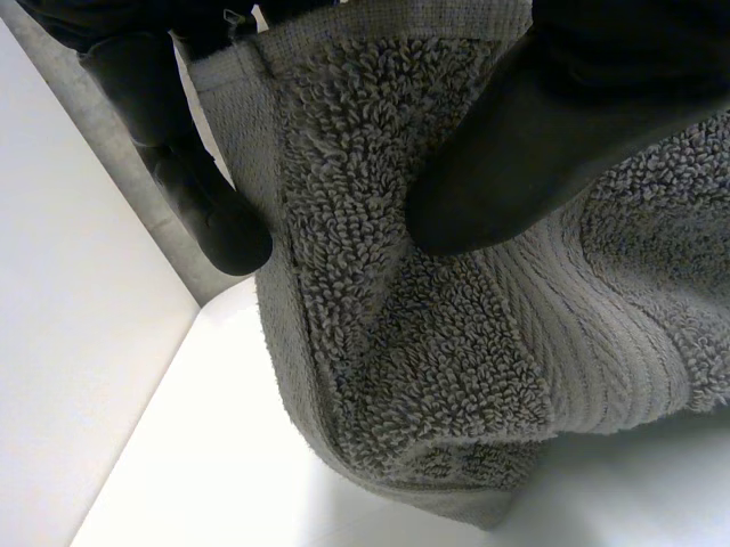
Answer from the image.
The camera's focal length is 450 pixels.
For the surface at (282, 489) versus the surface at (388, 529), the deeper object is the surface at (282, 489).
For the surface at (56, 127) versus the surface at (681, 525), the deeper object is the surface at (56, 127).
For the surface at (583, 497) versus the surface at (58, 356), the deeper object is the surface at (58, 356).
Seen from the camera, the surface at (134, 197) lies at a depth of 64.7 cm.
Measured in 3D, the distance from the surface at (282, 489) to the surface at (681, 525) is 19.0 cm.
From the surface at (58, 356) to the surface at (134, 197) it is 33.4 cm.
